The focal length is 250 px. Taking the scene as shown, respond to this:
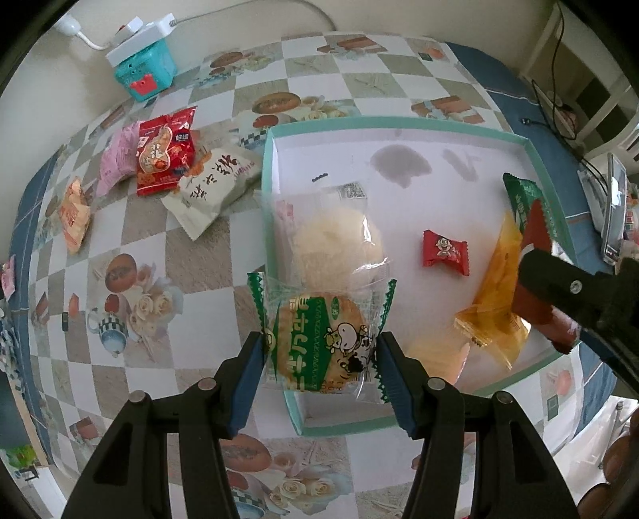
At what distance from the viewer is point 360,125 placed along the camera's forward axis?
18.0cm

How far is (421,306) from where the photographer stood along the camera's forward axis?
0.551ft

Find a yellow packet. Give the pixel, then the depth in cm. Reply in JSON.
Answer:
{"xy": [499, 288], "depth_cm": 13.7}

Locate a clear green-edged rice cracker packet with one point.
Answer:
(319, 339)

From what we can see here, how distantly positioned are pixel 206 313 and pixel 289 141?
0.158 m

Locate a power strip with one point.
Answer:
(147, 37)

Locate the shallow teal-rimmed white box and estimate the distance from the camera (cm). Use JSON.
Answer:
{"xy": [399, 122], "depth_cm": 17.6}

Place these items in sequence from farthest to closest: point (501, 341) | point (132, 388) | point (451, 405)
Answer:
point (132, 388)
point (501, 341)
point (451, 405)

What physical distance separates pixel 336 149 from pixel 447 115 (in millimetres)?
148

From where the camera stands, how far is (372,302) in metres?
0.107

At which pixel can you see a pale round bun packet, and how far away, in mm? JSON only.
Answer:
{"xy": [339, 240], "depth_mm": 136}

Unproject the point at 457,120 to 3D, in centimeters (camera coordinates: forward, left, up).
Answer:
(20.6, -15.9, 17.6)

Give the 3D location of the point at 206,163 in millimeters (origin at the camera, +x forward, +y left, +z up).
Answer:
(179, 95, 94)

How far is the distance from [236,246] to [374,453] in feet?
0.637

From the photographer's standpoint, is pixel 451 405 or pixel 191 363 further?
pixel 191 363

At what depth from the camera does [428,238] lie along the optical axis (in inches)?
6.51

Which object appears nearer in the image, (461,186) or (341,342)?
(341,342)

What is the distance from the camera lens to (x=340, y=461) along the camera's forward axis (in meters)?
0.147

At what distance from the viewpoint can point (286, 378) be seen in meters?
0.107

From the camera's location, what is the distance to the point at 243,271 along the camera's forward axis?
0.590 ft

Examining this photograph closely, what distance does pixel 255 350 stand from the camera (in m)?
0.098

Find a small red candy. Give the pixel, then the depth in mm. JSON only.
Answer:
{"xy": [445, 254], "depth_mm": 159}

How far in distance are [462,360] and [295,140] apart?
0.680ft
